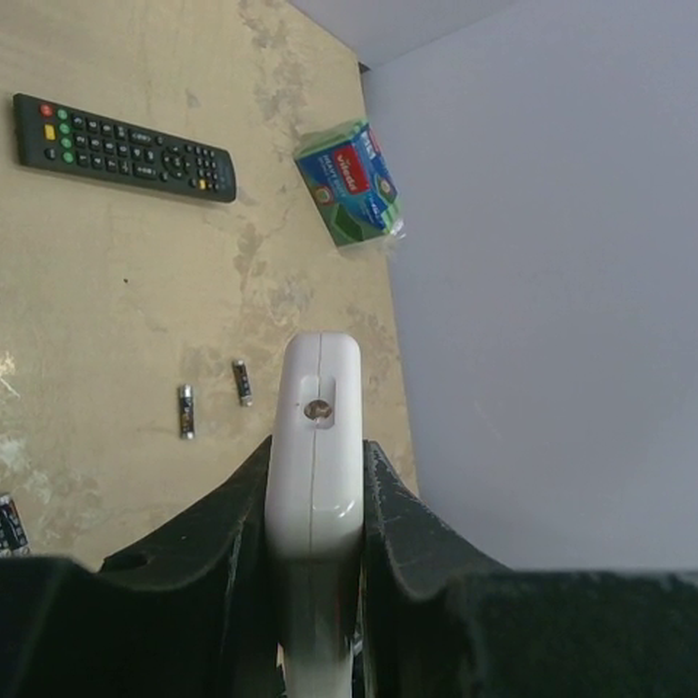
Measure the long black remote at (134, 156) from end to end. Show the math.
Physical size ≈ 18.1 cm
Opposite edges: (16, 127), (235, 182)
Size in pixels = √((235 - 16)² + (182 - 127)²) = 226 px
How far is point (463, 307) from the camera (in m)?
0.79
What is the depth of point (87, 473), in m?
0.38
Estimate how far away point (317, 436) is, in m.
0.10
